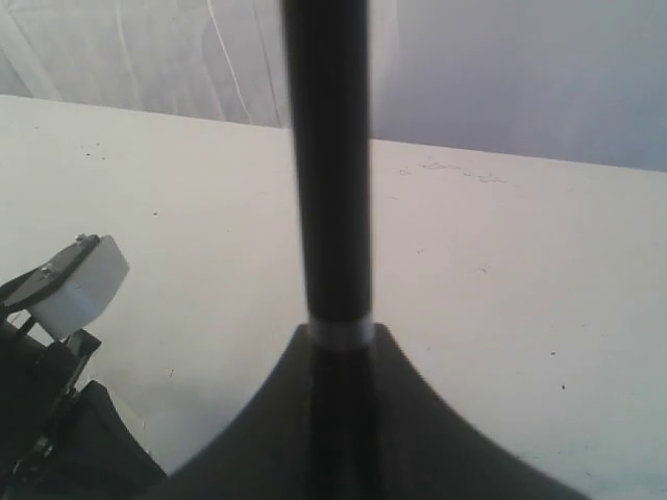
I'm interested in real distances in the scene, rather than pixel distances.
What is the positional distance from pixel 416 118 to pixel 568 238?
0.679ft

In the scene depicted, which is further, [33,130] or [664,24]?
[33,130]

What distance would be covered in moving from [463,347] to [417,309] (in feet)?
0.138

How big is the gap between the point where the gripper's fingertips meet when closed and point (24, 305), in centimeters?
17.4

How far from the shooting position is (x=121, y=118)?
59.0cm

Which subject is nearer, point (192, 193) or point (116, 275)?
point (116, 275)

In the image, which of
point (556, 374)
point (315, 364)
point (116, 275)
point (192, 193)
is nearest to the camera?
point (315, 364)

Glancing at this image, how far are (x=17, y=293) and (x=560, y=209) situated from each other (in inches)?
15.03

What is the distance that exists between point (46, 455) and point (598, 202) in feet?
1.367

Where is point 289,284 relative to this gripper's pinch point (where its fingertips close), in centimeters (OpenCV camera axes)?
(-3.5, 1.2, 28.4)

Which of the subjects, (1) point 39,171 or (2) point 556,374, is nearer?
(2) point 556,374

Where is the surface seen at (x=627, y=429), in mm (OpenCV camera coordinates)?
(174, 119, 304)

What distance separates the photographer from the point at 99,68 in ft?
2.313

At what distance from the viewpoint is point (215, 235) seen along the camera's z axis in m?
0.448

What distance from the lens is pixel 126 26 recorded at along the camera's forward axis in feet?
2.077

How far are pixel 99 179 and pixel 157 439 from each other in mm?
289

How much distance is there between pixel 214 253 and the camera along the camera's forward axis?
0.434 meters

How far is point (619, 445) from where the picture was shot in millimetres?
299

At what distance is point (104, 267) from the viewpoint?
267 millimetres

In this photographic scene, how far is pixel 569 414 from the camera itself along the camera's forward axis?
31.4cm

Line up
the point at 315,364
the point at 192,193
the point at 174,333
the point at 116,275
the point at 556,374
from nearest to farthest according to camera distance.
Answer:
1. the point at 315,364
2. the point at 116,275
3. the point at 556,374
4. the point at 174,333
5. the point at 192,193

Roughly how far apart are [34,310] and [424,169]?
34.0cm

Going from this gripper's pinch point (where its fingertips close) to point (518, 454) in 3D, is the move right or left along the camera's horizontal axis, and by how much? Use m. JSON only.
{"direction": "right", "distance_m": 0.107}

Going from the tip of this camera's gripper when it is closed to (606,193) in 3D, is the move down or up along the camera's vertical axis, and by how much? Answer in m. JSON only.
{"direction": "up", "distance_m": 0.062}

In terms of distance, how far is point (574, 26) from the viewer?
1.385ft

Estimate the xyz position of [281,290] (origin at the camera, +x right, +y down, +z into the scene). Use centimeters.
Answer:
(-3.9, 4.9, 40.1)

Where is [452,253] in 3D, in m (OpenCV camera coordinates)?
(0.095, 0.021, 0.405)
